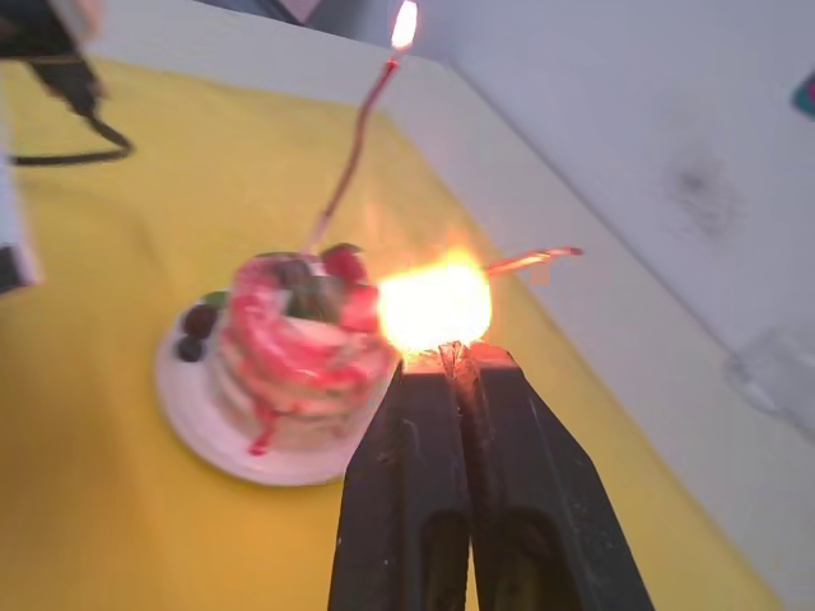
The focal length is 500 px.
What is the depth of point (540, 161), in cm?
70.9
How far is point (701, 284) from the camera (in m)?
0.62
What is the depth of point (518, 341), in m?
0.39
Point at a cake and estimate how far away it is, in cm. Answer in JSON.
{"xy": [298, 359], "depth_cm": 18.6}
